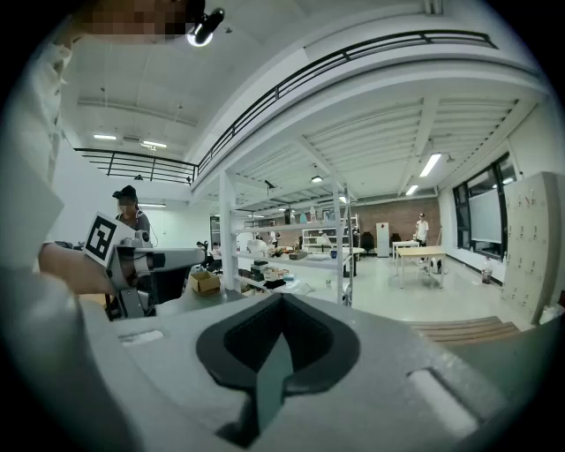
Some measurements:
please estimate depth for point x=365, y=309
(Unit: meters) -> Maybe 1.822m.
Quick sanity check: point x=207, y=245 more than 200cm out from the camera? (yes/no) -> Yes
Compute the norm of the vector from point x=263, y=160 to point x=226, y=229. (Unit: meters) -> ~1.607m
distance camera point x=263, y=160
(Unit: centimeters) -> I'd say 260.5cm.
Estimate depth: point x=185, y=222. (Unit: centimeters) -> That's 464.2cm.
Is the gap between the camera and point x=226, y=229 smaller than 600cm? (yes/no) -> Yes
